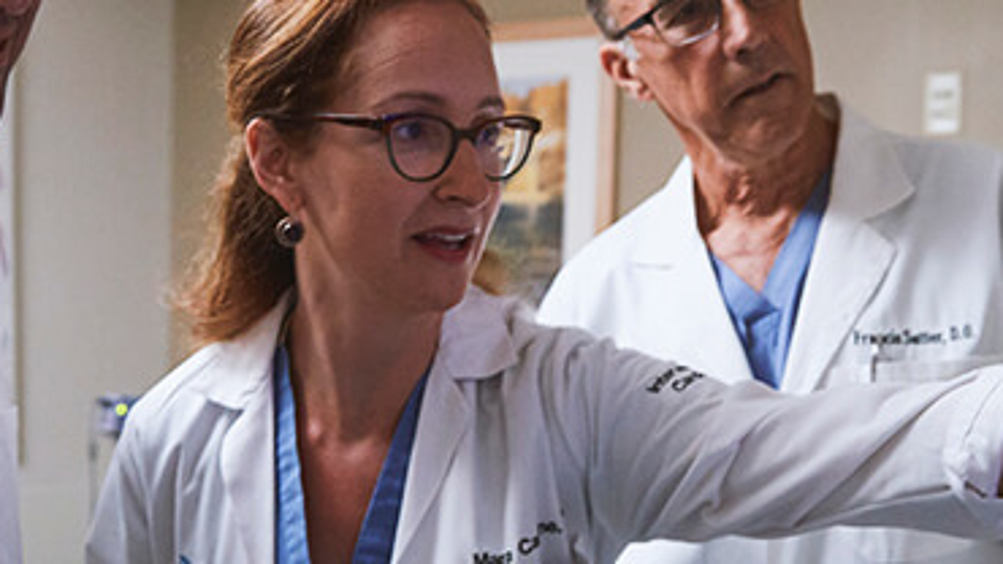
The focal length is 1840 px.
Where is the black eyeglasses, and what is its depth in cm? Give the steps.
Position in the image: (443, 139)
Edge pixels: (269, 120), (532, 150)
Apparent size = √((532 − 269)² + (150 − 120)²) = 265 px
Real size ≈ 15.9 cm
Depth = focal length × real size ÷ apparent size = 1840 × 15.9 ÷ 265 = 110.4 cm
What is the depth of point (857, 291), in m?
1.335
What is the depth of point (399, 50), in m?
1.103
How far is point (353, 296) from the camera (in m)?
1.143
